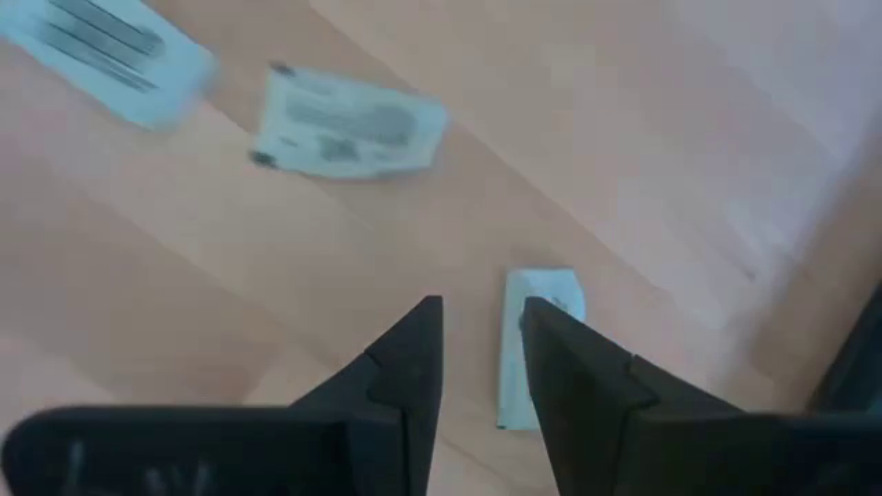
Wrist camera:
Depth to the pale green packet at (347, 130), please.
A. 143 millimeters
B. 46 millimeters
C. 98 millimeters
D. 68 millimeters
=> A
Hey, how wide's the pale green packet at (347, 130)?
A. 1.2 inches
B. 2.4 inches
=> A
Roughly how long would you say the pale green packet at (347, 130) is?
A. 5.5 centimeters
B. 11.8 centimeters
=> A
